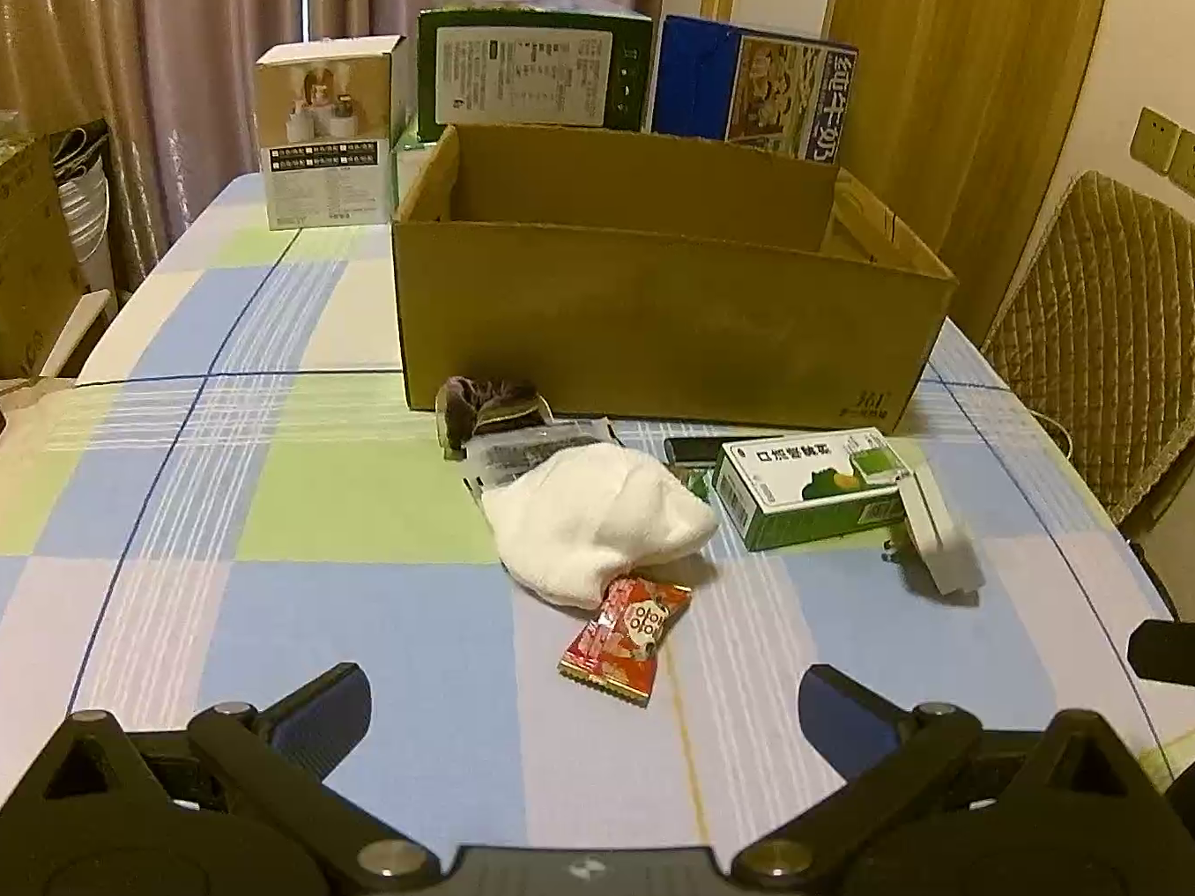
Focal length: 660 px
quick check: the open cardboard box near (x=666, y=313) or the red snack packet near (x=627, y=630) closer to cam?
Pretty sure it's the red snack packet.
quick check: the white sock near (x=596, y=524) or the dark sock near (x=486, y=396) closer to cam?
Pretty sure it's the white sock.
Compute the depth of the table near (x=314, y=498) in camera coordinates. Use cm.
34.7 cm, roughly.
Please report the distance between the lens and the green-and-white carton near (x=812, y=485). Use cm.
I'd estimate 34.7 cm.
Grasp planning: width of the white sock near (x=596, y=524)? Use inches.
Looks like 3.6 in.
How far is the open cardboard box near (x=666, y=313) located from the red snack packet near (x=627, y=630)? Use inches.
Looks like 7.1 in.
